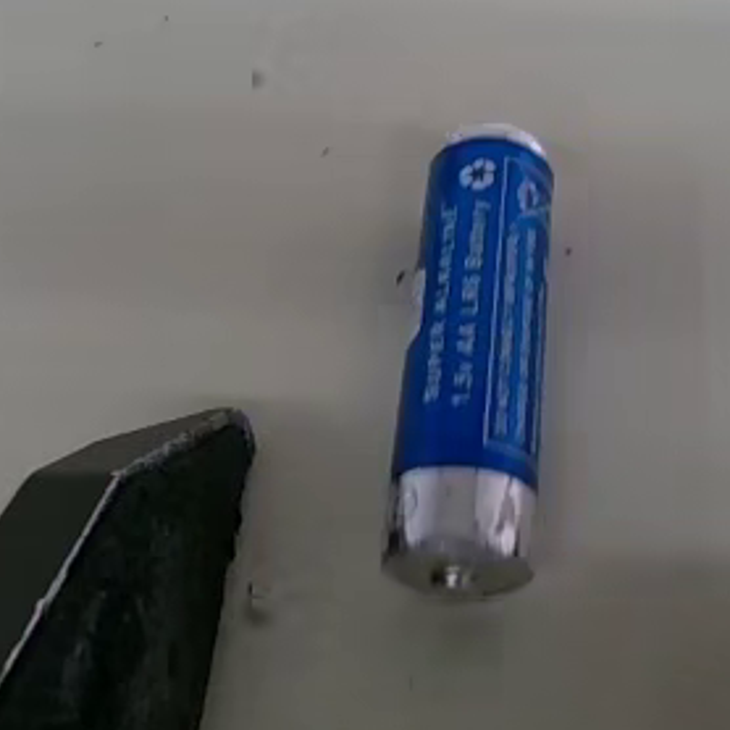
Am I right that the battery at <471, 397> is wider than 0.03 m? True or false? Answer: false
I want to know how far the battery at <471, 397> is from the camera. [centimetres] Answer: 9.1 cm
